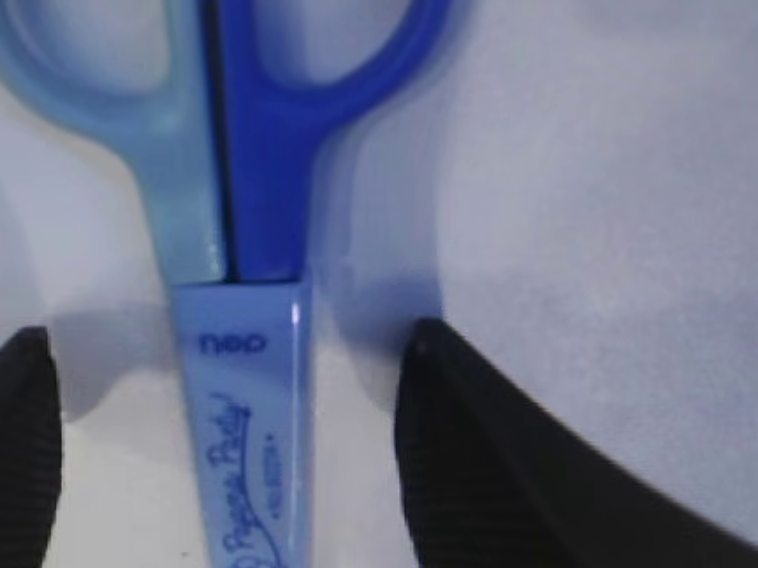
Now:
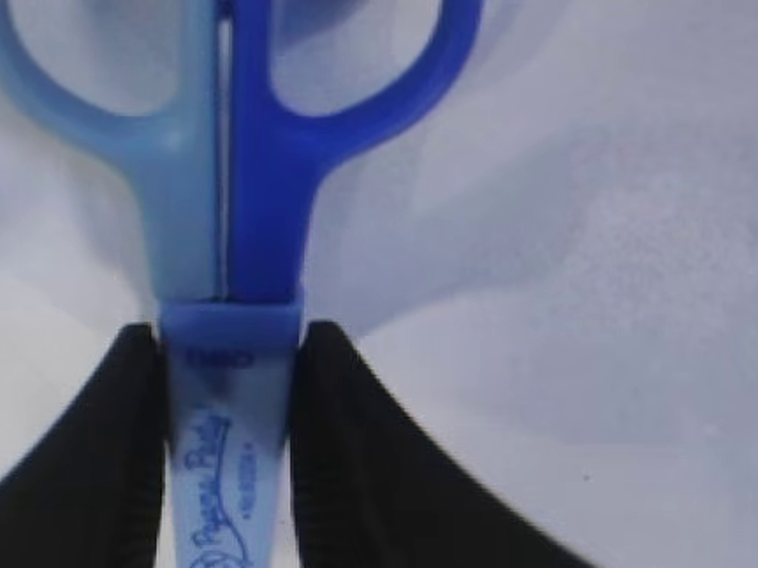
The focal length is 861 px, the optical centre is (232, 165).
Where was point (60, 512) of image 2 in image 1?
on the gripper
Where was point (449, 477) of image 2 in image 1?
on the gripper
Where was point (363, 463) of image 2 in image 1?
on the gripper
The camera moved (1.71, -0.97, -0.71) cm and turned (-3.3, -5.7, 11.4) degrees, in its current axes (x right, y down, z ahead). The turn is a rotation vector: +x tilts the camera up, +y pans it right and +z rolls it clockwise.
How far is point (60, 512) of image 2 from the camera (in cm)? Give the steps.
In image 1: it moves with the camera, so can't triangulate
Depth: about 7.4 cm
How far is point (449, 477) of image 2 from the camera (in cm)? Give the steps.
In image 1: it moves with the camera, so can't triangulate
Depth: about 8.0 cm
